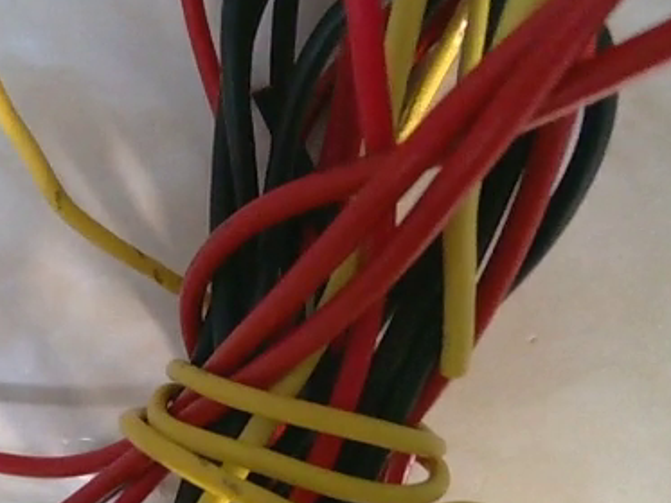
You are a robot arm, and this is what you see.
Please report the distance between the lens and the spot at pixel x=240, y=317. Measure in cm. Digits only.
8.8
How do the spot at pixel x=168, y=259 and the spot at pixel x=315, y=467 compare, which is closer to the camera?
spot at pixel x=315, y=467
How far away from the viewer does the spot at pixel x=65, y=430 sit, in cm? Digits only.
11.6
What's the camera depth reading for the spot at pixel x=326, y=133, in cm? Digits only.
9.1
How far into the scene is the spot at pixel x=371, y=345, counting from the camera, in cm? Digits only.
7.9
